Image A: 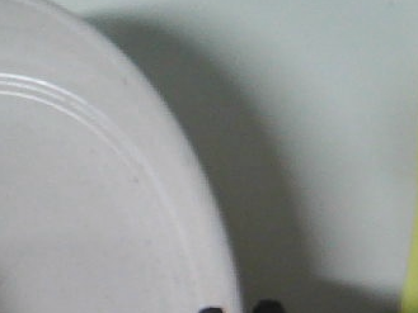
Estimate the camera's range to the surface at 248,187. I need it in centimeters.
About 15.7cm
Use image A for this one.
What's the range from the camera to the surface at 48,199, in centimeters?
About 16.2cm
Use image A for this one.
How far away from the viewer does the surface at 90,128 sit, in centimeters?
About 15.9cm
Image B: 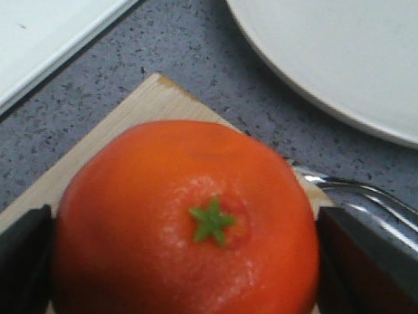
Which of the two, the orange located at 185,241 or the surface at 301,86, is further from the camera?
The surface at 301,86
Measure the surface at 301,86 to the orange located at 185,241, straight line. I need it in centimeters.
About 9.4cm
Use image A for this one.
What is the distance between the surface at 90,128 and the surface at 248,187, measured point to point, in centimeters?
About 4.2cm
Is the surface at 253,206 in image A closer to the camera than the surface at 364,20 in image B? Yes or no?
Yes
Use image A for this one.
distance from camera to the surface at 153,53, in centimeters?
About 19.1cm
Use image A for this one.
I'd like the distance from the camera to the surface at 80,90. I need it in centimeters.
About 15.9cm
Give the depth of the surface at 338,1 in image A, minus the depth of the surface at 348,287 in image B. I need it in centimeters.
6.7cm
